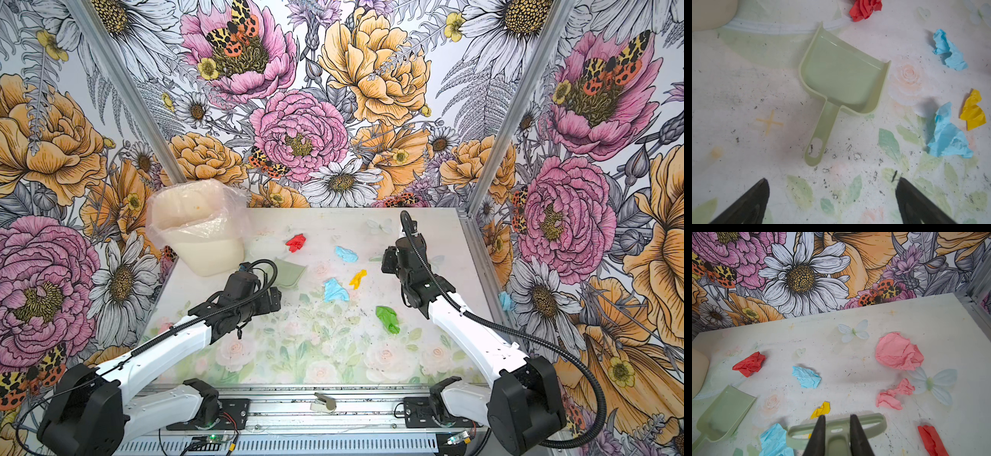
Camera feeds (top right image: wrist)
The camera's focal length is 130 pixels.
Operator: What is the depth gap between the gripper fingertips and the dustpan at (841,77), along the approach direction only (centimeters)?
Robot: 14.7
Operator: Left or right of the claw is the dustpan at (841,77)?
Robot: right
